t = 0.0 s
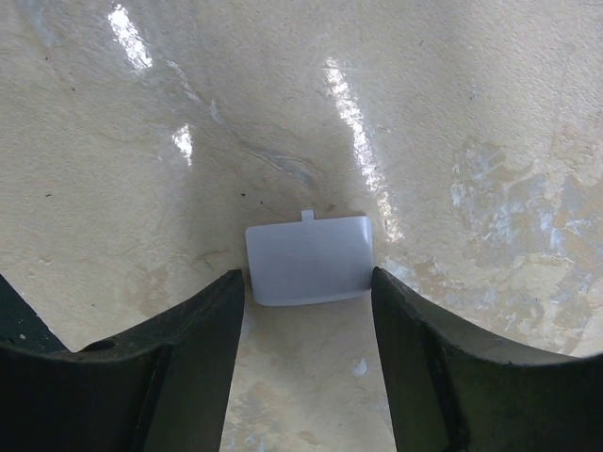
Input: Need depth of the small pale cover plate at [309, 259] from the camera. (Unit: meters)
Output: Maybe 0.143 m.
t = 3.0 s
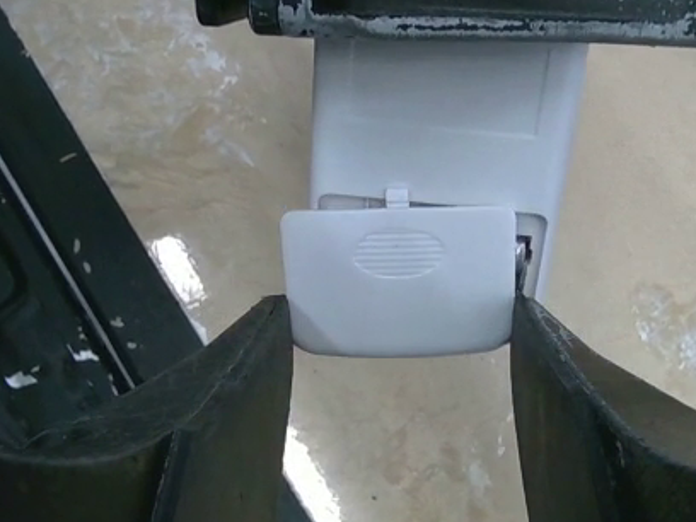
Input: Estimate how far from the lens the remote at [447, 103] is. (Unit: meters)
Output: About 0.129 m.
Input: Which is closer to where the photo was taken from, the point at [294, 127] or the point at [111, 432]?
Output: The point at [111, 432] is closer to the camera.
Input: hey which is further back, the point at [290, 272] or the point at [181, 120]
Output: I think the point at [181, 120].
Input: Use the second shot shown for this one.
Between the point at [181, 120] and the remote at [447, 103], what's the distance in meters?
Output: ~0.217 m
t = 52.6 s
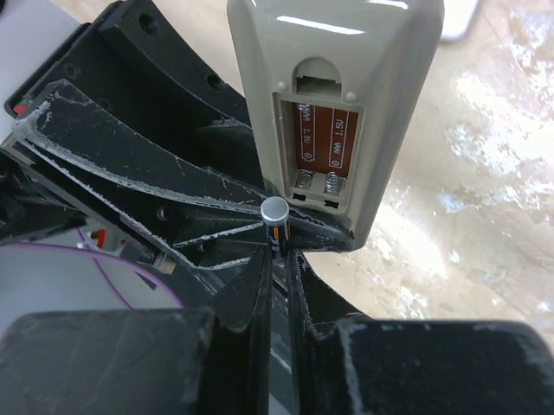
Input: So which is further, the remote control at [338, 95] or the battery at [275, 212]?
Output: It's the battery.
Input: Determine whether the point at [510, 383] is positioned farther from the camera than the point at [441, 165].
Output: no
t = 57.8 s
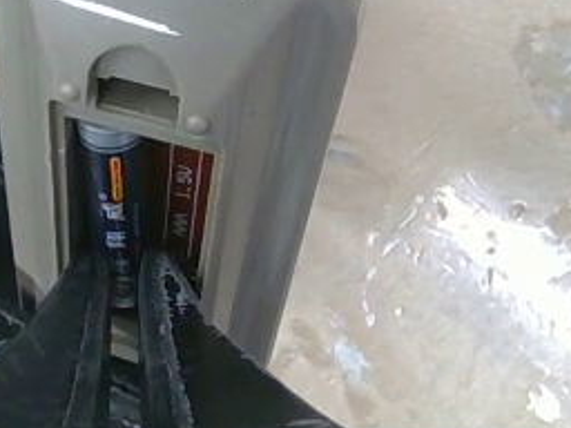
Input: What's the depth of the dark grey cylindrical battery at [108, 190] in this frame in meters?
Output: Looks like 0.122 m.
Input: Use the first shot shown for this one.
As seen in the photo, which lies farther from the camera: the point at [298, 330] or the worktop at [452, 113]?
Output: Farther: the point at [298, 330]
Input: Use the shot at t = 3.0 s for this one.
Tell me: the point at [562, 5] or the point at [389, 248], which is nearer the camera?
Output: Should be the point at [562, 5].
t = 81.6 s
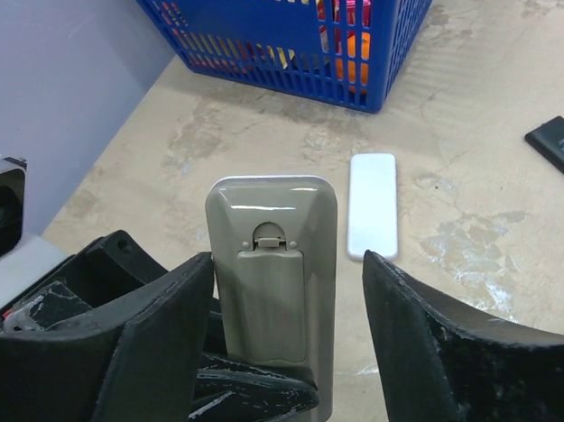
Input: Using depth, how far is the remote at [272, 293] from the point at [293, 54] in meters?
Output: Straight line: 0.379 m.
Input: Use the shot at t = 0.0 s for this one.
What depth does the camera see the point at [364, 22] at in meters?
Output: Depth: 0.122 m.
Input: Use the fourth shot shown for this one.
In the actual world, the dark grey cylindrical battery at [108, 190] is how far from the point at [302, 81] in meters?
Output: Around 0.035 m.
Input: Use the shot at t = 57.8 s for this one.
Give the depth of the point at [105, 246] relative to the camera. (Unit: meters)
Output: Around 0.132 m.
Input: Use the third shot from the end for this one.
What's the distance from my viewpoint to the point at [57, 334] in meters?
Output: I'd estimate 0.032 m.
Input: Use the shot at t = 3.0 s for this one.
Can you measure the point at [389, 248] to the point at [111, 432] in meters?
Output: They're about 0.075 m apart.
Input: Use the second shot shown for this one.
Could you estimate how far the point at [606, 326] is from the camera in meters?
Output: Estimated at 0.306 m.
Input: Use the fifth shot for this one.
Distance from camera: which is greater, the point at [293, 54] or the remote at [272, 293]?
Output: The point at [293, 54] is further away.
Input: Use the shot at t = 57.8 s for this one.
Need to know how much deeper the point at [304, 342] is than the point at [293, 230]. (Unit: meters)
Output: Something like 0.174 m.
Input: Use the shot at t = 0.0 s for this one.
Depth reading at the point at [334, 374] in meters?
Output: That's 0.174 m.
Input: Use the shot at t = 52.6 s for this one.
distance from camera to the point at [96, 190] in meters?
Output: Maybe 0.123 m.
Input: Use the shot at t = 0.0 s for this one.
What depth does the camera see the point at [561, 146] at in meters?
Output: It's about 0.144 m away.
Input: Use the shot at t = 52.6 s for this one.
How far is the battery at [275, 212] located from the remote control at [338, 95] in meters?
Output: Straight line: 0.046 m.
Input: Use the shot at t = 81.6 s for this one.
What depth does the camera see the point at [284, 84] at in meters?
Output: Roughly 0.499 m.
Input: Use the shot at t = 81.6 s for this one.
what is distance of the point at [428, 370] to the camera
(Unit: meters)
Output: Its depth is about 0.077 m.
